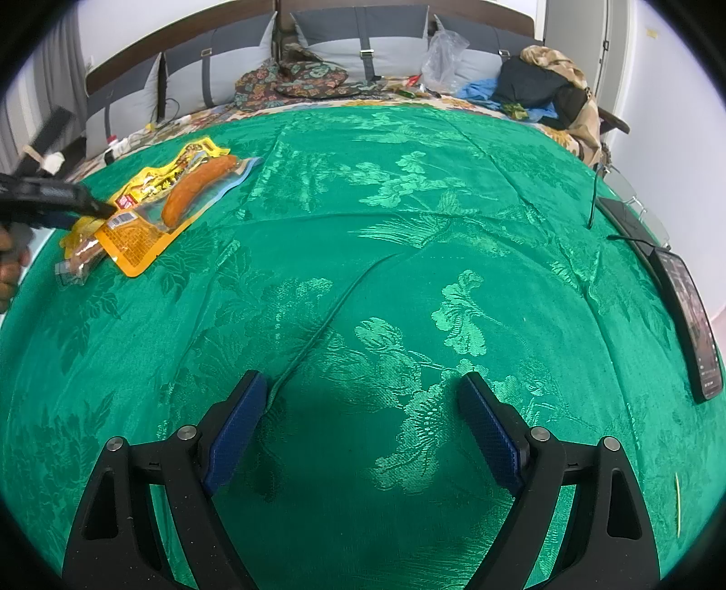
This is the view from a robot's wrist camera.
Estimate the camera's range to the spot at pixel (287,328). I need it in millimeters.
137

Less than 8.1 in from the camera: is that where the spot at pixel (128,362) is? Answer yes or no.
Yes.

